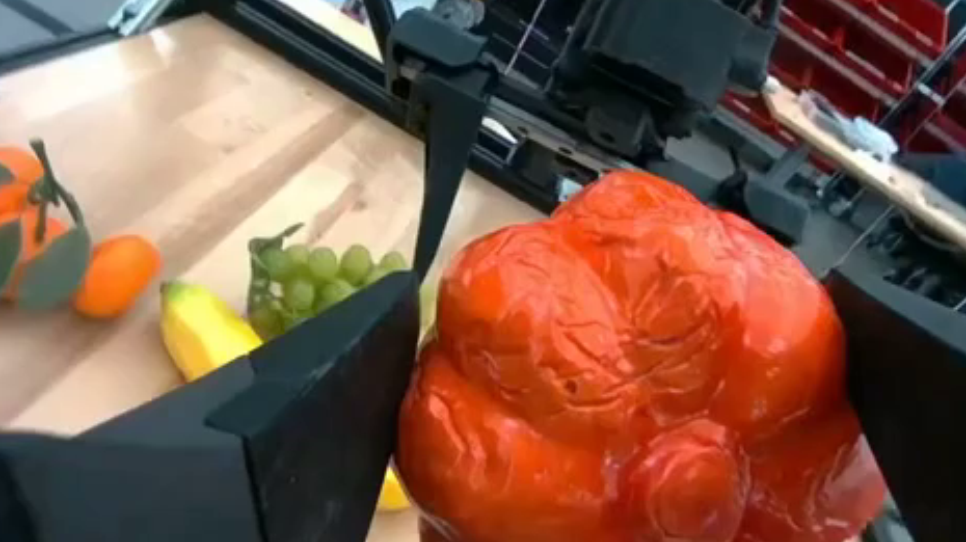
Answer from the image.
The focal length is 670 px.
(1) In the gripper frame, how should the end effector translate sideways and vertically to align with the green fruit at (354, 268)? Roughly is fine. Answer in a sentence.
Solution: It's 13 cm left and 13 cm down in the gripper's frame.
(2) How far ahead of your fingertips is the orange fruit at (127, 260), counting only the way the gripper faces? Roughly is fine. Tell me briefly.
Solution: Still 20 cm.
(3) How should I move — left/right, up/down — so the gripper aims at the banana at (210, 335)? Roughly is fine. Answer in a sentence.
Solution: Shift it 18 cm left and 14 cm down.
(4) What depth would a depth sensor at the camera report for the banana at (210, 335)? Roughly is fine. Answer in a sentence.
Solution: I'd say 34 cm.
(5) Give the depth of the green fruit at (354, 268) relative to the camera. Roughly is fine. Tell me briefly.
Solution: Roughly 39 cm from the viewpoint.
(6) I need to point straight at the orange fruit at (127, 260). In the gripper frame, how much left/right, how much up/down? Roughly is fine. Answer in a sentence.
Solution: Go 22 cm left and 10 cm down.
